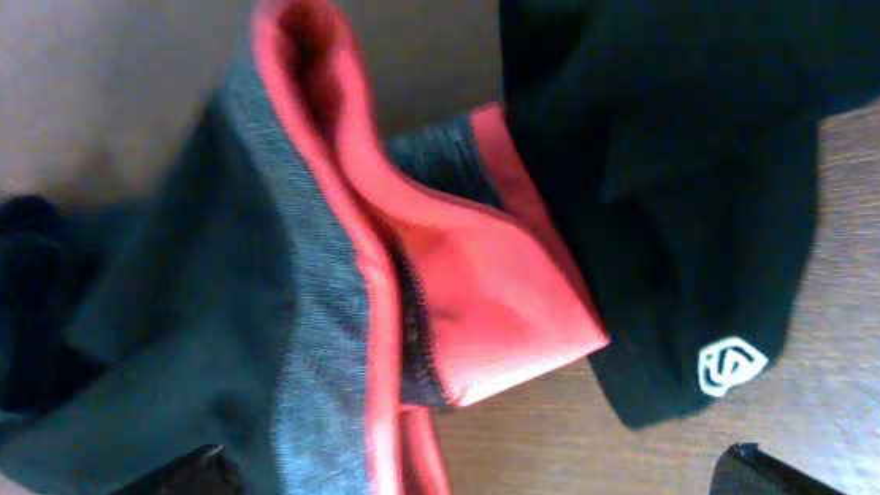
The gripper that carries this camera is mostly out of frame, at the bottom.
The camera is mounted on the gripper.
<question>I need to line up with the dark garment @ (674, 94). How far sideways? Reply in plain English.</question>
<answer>With respect to the gripper tips, the lateral displacement of the dark garment @ (674, 94) is 4.6 cm right.</answer>
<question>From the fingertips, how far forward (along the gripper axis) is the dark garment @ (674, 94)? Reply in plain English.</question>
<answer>Along the tool axis, the dark garment @ (674, 94) sits beyond the tool tip by 5.4 cm.</answer>
